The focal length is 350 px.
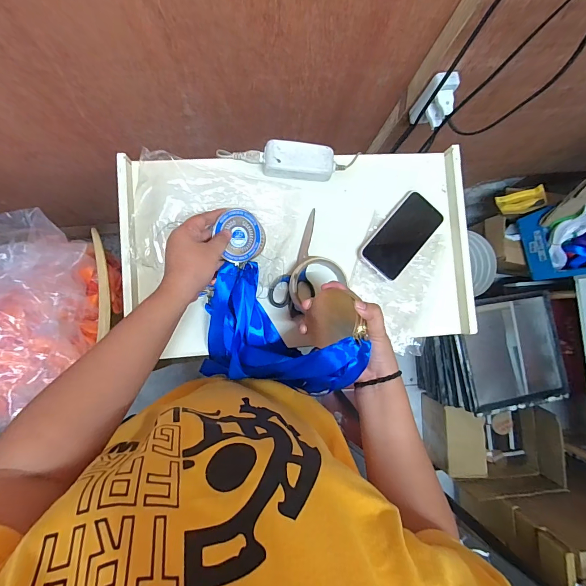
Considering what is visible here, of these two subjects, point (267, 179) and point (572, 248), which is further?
point (572, 248)

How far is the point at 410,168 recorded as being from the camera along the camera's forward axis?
57.1 centimetres

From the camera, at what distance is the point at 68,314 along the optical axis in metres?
0.639

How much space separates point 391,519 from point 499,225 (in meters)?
1.128

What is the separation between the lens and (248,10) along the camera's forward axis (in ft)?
1.565

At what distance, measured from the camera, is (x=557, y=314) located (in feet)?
3.864

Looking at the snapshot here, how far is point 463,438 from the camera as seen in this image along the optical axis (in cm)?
121.8

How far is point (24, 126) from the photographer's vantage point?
28.20 inches

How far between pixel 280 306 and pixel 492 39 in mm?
508

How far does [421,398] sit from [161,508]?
1.353 metres

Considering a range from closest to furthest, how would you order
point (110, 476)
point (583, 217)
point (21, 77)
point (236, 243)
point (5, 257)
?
point (110, 476)
point (236, 243)
point (21, 77)
point (5, 257)
point (583, 217)

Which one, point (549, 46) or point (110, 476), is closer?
point (110, 476)

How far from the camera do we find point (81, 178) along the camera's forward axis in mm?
902

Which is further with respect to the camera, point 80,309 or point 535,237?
point 535,237

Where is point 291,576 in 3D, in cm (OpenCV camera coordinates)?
(-0.1, 16.1, 19.7)

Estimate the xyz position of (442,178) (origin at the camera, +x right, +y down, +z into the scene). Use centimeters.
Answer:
(24.6, -18.8, 57.4)

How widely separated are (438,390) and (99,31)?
1.283 meters

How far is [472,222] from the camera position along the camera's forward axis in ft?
4.063

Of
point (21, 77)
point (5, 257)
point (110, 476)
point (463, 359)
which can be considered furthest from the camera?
point (463, 359)

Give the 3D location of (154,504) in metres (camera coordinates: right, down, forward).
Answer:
(-0.090, 0.137, 0.225)

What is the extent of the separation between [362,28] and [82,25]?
396 millimetres

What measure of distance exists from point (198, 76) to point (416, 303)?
20.61 inches

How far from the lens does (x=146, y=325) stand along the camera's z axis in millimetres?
375
